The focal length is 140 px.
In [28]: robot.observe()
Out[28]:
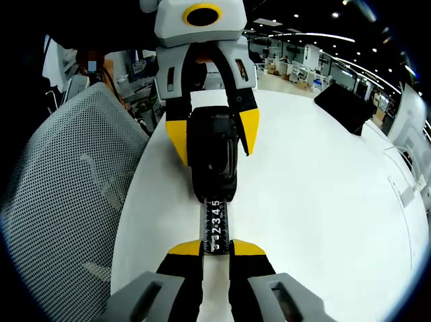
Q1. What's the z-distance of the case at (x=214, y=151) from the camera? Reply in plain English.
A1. Around 12.1 cm.

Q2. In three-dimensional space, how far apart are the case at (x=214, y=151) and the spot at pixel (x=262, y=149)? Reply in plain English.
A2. Roughly 11.8 cm in a straight line.

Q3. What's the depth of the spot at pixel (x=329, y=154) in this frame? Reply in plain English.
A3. 20.7 cm from the camera.

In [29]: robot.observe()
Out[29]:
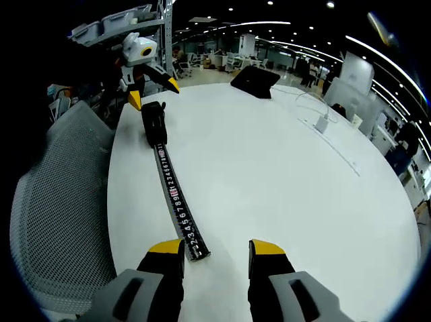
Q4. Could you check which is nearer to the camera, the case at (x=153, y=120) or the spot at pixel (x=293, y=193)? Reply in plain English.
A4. The spot at pixel (x=293, y=193), I think.

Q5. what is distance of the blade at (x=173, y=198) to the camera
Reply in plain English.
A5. Roughly 19.5 cm.

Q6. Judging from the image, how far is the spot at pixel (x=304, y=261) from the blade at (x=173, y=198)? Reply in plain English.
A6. About 21.2 cm apart.

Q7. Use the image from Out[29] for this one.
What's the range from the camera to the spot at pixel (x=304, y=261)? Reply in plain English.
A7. About 14.2 cm.

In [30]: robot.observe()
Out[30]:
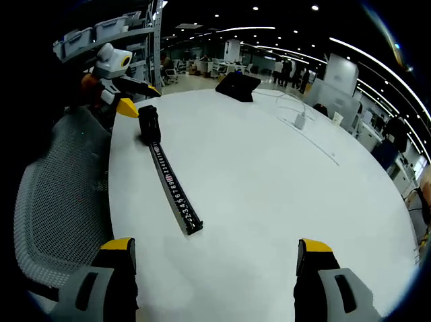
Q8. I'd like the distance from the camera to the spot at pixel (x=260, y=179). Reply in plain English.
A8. Close to 26.9 cm.

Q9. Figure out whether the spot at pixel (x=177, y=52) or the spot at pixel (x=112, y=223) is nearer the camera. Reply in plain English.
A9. That's the spot at pixel (x=112, y=223).

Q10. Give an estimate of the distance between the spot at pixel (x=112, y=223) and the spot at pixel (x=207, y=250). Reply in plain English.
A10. Best guess: 15.7 cm.

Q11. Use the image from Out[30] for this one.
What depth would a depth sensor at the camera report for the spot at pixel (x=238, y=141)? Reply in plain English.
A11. It's about 35.1 cm away.

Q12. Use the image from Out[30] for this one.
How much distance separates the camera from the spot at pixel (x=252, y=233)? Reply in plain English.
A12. Maybe 19.2 cm.

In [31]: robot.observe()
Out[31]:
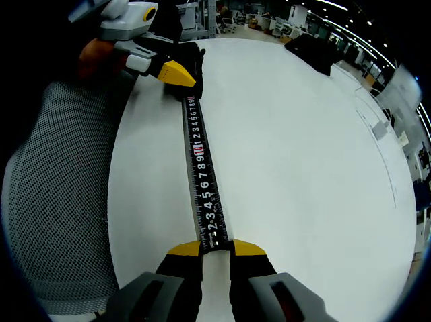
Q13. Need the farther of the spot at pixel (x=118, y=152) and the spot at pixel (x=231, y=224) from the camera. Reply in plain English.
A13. It would be the spot at pixel (x=118, y=152).

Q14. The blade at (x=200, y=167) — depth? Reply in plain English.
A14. The camera is 14.1 cm from the blade at (x=200, y=167).

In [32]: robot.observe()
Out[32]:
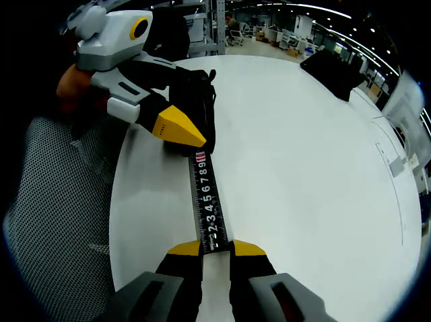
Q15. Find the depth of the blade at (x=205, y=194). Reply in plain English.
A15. Estimated at 12.6 cm.

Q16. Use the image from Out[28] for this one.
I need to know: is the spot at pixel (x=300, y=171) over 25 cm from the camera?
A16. no

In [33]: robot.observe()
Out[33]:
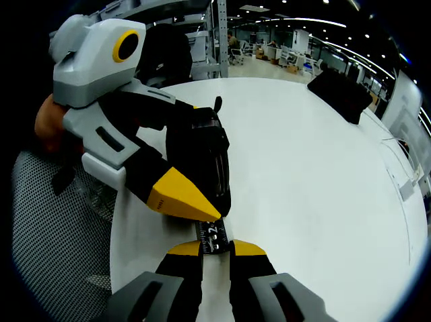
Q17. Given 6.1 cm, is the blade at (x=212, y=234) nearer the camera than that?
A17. no

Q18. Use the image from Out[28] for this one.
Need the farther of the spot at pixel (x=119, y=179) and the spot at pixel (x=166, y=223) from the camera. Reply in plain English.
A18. The spot at pixel (x=119, y=179) lies farther out.

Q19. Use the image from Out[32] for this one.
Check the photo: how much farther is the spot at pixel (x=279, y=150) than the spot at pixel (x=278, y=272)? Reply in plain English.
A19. Close to 6.9 cm.

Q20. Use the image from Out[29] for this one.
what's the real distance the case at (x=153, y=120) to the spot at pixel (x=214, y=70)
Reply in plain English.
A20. Looks like 436.2 cm.

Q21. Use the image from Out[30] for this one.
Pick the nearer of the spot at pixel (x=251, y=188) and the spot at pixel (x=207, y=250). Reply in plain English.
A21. The spot at pixel (x=207, y=250) sits closer.

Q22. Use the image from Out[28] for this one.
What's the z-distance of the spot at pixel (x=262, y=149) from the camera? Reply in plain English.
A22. Looks like 21.2 cm.

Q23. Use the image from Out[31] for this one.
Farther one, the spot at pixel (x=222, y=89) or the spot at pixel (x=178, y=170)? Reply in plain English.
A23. That's the spot at pixel (x=222, y=89).

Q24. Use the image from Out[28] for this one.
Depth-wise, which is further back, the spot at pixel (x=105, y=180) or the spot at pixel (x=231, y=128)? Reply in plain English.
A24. It's the spot at pixel (x=105, y=180).

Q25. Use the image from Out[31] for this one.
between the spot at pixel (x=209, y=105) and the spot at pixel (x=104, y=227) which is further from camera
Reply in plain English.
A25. The spot at pixel (x=209, y=105).

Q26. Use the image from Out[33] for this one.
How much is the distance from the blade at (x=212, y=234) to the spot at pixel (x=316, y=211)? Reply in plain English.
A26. About 12.5 cm apart.

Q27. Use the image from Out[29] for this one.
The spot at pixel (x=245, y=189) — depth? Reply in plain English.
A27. Maybe 22.3 cm.

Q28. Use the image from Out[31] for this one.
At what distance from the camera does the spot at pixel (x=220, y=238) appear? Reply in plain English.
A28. The depth is 10.7 cm.

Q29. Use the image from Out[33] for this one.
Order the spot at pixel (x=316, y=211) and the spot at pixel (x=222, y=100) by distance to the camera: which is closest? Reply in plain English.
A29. The spot at pixel (x=316, y=211) is in front.

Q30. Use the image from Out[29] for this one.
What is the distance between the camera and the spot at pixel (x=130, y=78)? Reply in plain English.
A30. It's 23.4 cm away.

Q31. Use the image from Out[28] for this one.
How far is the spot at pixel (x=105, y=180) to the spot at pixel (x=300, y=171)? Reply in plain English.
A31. It comes to 28.3 cm.

